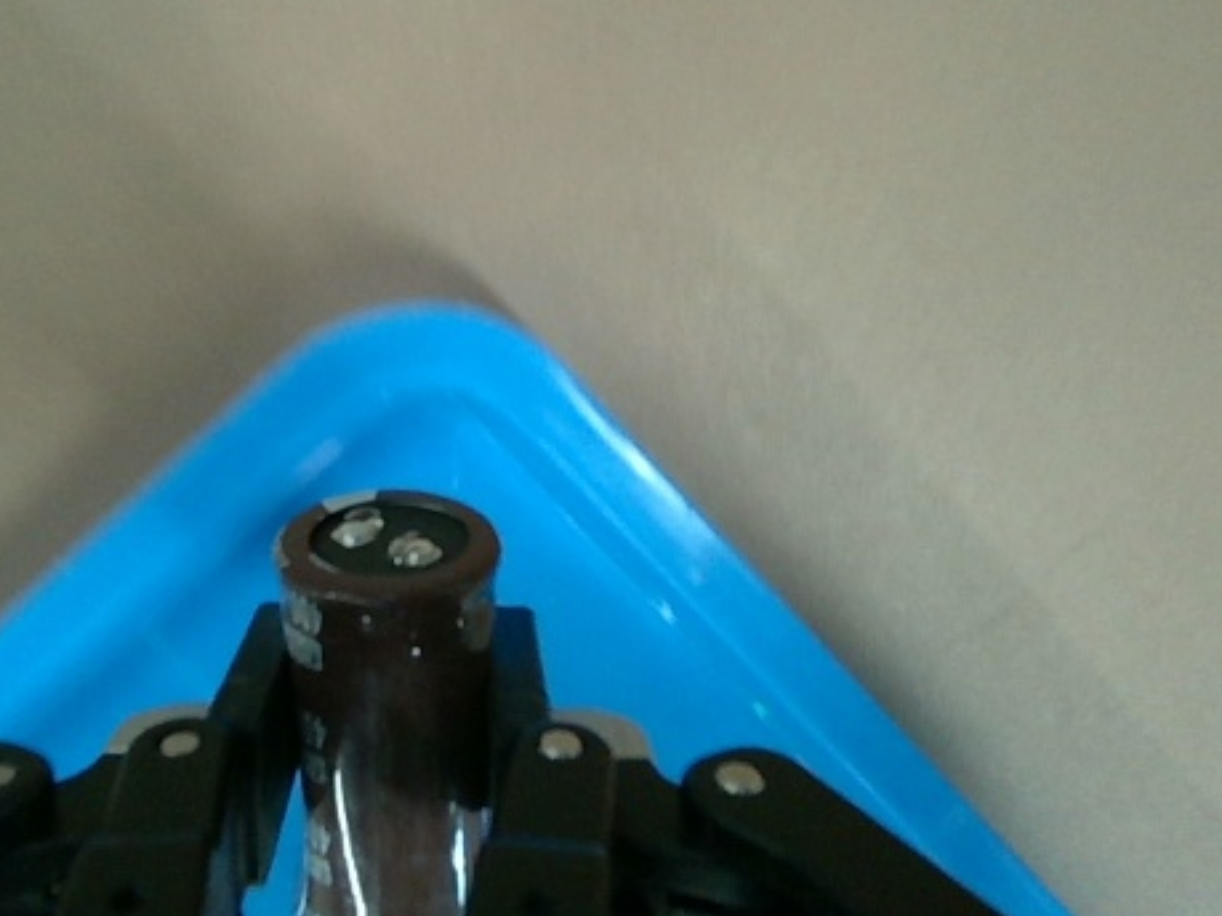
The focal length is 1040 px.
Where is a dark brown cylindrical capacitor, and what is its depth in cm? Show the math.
Location: (387, 573)
Opposite edges: (302, 716), (485, 716)
Span in the image = 485 - 302 = 183 px
Actual span: about 2.4 cm
Distance = focal length * actual span / span in the image = 1040 * 2.4 / 183 = 13.6 cm
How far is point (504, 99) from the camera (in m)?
0.210
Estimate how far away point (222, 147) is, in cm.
21.1
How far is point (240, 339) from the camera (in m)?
0.219
